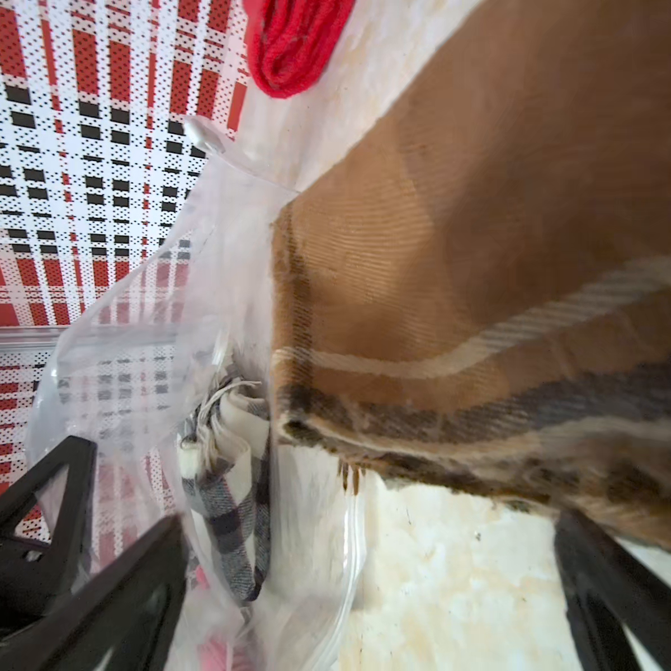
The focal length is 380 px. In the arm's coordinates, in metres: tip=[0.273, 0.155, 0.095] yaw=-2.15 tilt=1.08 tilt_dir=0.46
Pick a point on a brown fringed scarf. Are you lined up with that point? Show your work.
Brown fringed scarf: pixel (495, 317)
Where the gripper would land if it went straight down: (565, 476)
Offset right in the image ≈ 0.004 m
Offset up in the image ≈ 0.055 m
Image right, in the arm's axes = (cos(yaw), sin(yaw)) = (cos(-2.15), sin(-2.15)) = (-0.547, -0.837)
Image up, in the arm's axes = (-sin(yaw), cos(yaw)) = (0.837, -0.547)
Move = offset right × image right + offset up × image up = 0.004 × (-0.547, -0.837) + 0.055 × (0.837, -0.547) = (0.044, -0.033) m
Goal = tip + move = (0.273, 0.155) + (0.044, -0.033) = (0.317, 0.122) m
Length of the move = √(0.044² + (-0.033)²) = 0.055 m
Lined up (within 0.02 m)? 0.055 ≥ 0.02, so no
